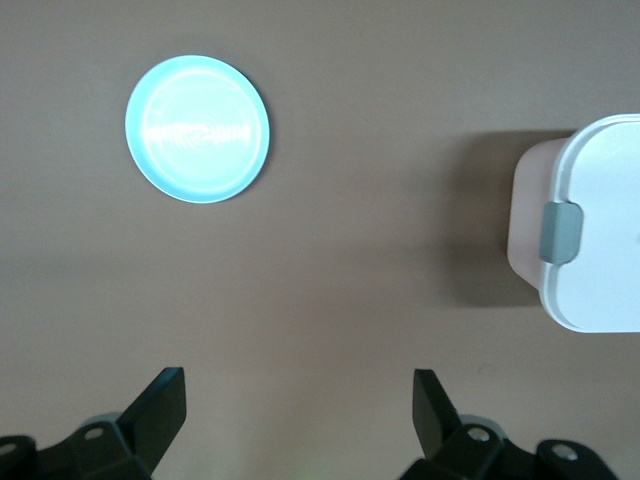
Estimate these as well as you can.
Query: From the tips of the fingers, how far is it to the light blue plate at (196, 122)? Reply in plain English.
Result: The light blue plate at (196, 122) sits 17.3 inches from the gripper's fingertips.
